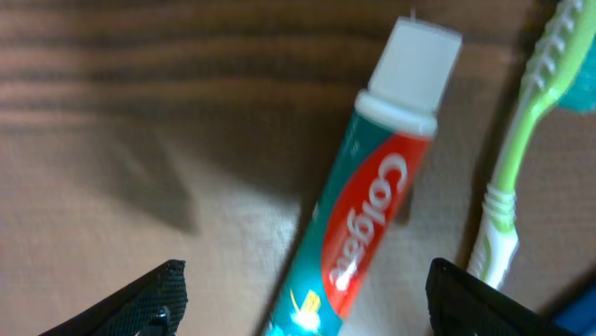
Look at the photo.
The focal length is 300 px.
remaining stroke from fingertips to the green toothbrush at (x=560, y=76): 0.9 centimetres
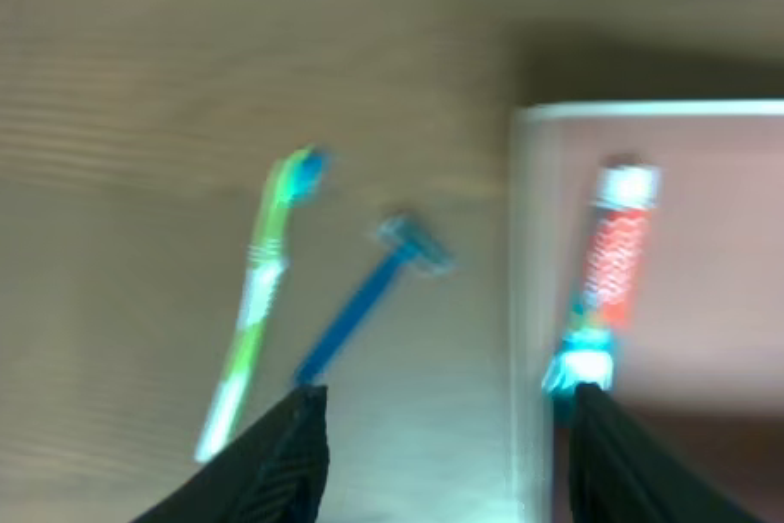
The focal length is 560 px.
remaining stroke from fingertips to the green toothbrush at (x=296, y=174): 24.8 centimetres
